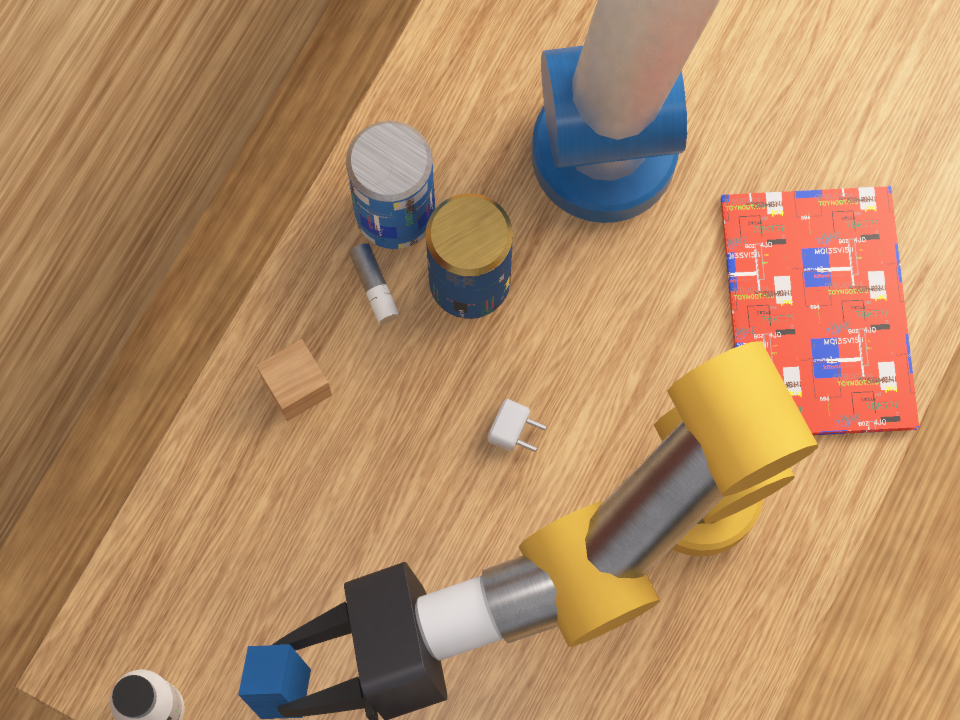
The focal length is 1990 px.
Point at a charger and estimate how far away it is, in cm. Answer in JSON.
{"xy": [512, 426], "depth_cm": 156.3}
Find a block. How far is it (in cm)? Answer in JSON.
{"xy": [294, 380], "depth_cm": 155.1}
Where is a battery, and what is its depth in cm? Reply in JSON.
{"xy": [374, 283], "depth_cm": 159.6}
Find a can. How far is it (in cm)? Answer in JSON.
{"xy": [469, 255], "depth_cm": 149.3}
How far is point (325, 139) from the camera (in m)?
2.423
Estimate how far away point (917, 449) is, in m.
2.322
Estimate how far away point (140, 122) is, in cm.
204.1
